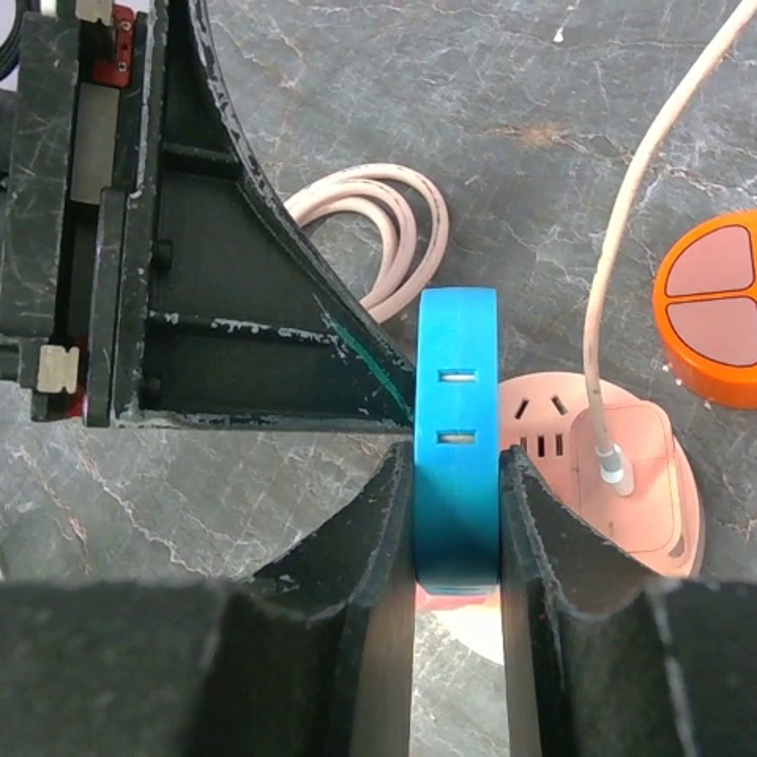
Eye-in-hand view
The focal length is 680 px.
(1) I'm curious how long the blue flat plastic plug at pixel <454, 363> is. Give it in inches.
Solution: Estimated 2.5 in.
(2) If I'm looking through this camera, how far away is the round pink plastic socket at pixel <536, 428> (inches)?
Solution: The round pink plastic socket at pixel <536, 428> sits about 9.1 in away.
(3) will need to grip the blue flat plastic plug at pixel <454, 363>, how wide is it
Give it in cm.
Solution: Somewhere near 1.6 cm.
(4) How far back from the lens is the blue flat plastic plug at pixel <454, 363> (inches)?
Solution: Close to 5.4 in.
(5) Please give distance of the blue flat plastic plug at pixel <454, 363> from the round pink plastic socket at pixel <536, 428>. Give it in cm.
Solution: Somewhere around 9.8 cm.
